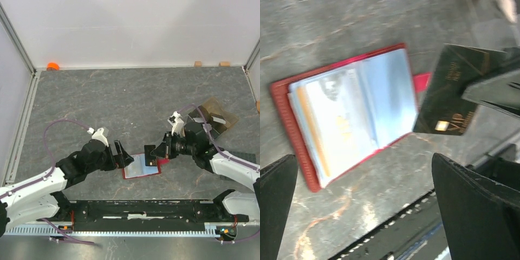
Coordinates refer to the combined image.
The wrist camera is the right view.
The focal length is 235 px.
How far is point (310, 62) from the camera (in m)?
0.20
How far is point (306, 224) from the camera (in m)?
0.22
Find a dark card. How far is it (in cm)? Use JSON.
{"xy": [450, 92], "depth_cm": 19.5}
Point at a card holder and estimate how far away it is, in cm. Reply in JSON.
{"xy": [350, 116], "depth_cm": 22.3}
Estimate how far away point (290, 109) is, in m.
0.19
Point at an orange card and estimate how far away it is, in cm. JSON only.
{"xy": [310, 121], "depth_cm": 19.7}
